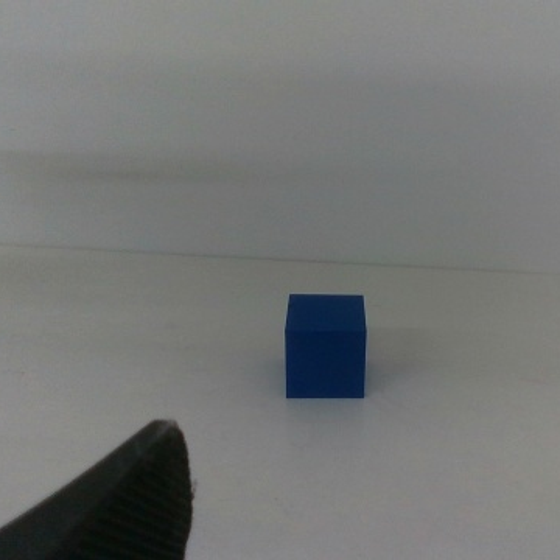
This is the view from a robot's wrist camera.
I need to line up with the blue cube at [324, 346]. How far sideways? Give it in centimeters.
3.3 cm left
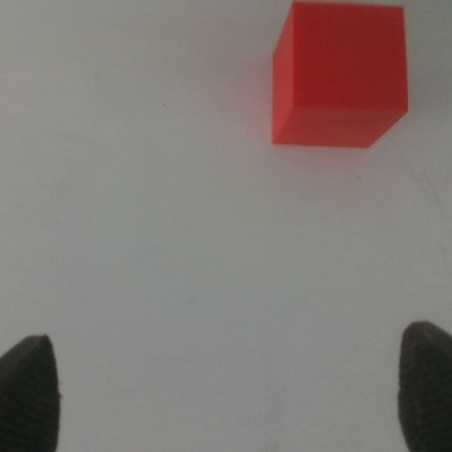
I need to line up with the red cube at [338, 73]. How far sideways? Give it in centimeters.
4.7 cm right
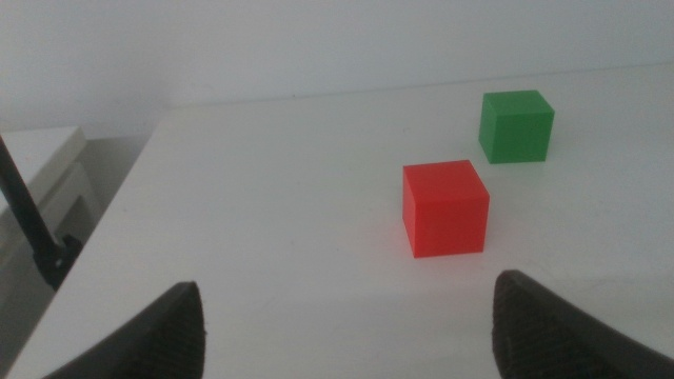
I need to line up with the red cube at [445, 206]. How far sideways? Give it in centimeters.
6.8 cm right
